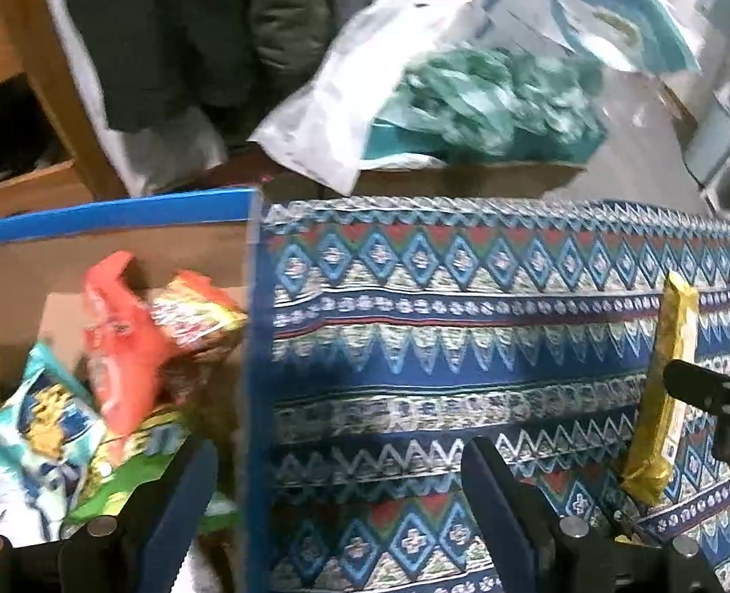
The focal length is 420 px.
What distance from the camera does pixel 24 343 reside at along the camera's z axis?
26.0 centimetres

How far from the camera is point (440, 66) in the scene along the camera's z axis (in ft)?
1.328

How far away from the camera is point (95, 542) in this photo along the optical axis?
5.8 cm

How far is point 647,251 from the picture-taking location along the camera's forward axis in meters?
0.364

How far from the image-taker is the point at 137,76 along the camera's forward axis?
0.384 m

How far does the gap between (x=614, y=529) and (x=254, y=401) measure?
0.954ft

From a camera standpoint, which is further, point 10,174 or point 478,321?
point 10,174

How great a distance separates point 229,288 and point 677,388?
300 mm

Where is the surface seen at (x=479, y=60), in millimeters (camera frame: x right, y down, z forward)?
(131, -264, 403)

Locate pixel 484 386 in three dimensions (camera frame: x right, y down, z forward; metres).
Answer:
(0.089, 0.065, 0.296)

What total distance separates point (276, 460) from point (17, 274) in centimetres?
25.2

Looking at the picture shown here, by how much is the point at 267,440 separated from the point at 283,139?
1.160 ft

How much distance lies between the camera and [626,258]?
357 mm

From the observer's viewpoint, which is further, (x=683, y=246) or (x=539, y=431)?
(x=683, y=246)

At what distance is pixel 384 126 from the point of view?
40.7 cm

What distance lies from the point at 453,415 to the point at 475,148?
26.8 cm

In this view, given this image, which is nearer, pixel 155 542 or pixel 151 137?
pixel 155 542

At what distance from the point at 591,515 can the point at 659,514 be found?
0.254 feet

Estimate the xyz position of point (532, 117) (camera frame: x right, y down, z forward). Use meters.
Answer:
(0.188, -0.201, 0.412)

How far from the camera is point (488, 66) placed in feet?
1.327

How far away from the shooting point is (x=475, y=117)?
37.7 centimetres

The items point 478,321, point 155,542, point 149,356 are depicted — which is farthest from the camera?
point 478,321

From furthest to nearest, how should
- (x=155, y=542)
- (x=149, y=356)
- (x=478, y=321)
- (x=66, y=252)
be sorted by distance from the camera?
(x=478, y=321)
(x=66, y=252)
(x=149, y=356)
(x=155, y=542)
